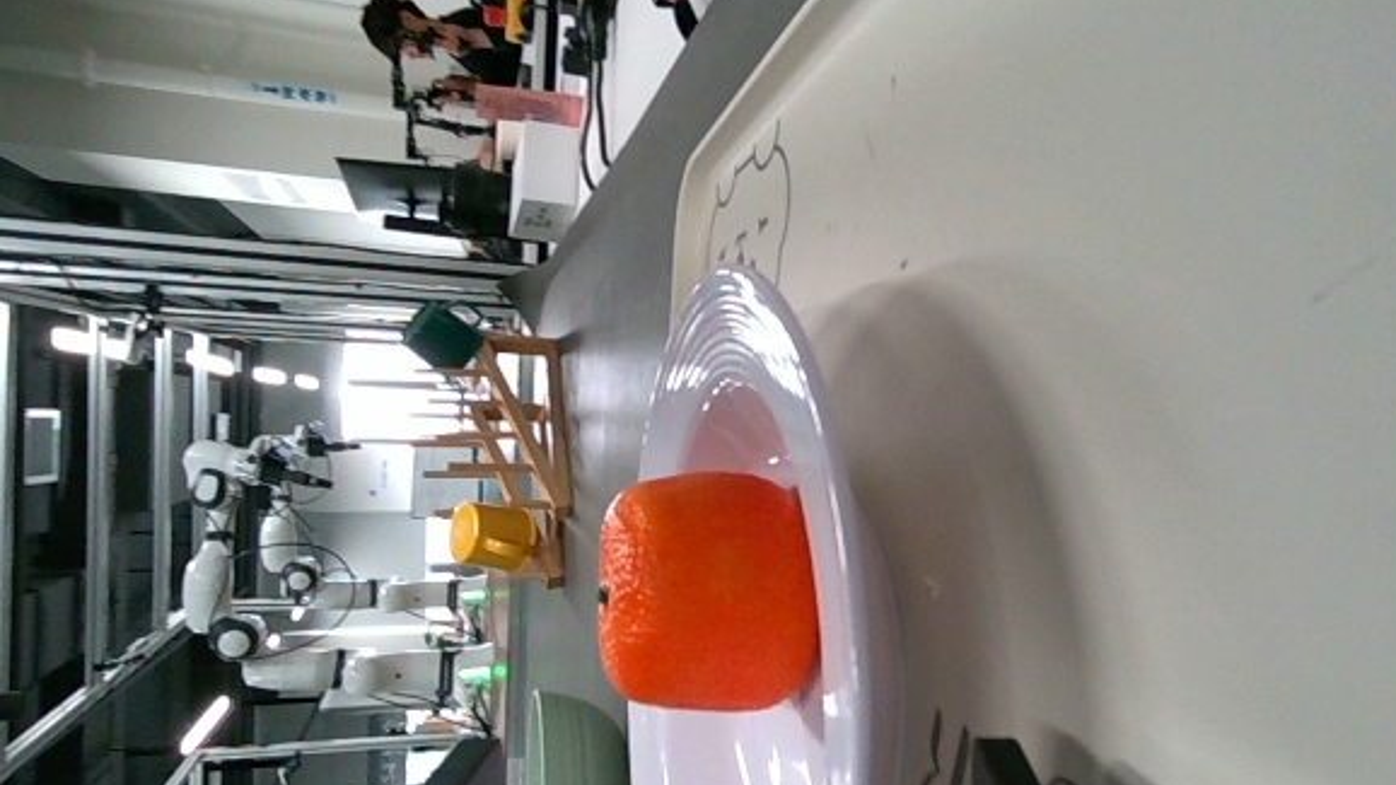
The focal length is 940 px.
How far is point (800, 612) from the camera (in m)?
0.238
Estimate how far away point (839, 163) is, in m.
0.267
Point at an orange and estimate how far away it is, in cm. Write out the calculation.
Position in the image: (706, 551)
Opposite edges: (708, 472), (708, 708)
Apparent size = 708 - 472 = 236 px
Physical size ≈ 6.2 cm
Distance from the camera = focal length * physical size / apparent size = 940 * 6.2 / 236 = 24.7 cm
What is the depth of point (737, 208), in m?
0.374
